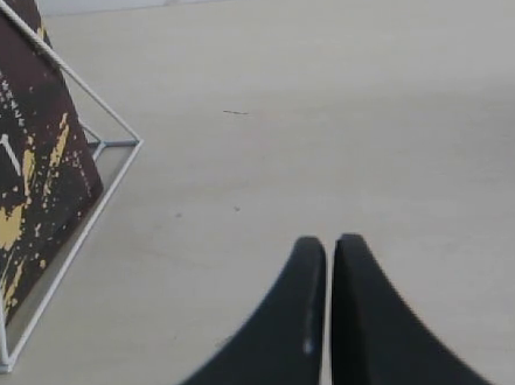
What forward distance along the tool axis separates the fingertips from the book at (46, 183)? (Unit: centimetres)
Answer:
20.9
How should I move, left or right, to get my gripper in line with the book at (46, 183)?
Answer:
left
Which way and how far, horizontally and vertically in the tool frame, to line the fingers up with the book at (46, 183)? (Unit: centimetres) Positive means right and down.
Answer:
[-16.7, 8.0]
